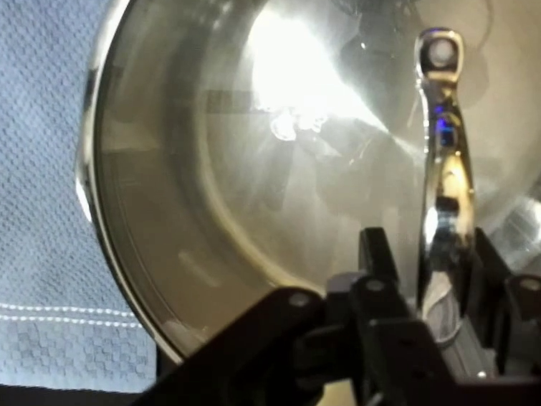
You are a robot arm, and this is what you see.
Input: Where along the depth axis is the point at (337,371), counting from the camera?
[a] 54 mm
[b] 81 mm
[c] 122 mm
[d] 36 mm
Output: c
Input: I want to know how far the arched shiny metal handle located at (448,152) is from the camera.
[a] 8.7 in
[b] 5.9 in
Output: b
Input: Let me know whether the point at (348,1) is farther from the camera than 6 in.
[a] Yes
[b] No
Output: a
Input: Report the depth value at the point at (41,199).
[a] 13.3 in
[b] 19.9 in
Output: a
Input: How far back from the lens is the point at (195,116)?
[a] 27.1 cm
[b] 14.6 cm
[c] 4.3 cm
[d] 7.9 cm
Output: a
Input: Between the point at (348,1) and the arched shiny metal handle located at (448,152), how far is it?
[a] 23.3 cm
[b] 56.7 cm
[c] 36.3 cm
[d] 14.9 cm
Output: d
